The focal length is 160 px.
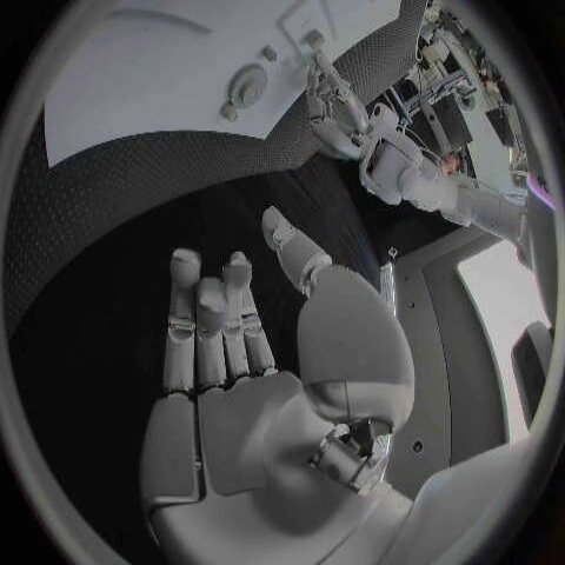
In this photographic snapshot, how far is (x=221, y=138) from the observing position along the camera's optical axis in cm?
23.3

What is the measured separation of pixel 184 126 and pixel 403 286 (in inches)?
134.98

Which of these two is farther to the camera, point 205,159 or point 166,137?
point 205,159

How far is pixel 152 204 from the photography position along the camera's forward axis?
224 mm

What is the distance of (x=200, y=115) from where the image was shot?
157 millimetres

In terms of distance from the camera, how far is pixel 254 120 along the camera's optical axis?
0.242 metres

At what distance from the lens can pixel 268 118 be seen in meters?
0.260

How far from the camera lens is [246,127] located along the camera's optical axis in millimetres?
247

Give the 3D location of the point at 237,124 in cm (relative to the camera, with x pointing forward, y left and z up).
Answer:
(22.2, 7.2, 22.2)

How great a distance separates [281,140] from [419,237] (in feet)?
11.300

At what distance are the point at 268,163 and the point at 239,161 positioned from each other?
16.1cm

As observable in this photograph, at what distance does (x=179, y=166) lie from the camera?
212 mm

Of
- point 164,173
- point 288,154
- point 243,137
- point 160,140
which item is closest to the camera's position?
point 160,140

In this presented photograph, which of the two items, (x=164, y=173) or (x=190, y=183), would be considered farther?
(x=190, y=183)

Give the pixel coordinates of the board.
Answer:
(140,71)

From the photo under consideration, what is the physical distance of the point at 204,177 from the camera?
29.6cm

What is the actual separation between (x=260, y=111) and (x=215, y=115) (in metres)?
0.097

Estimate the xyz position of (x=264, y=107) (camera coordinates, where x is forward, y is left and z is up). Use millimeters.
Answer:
(225, 26, 256)
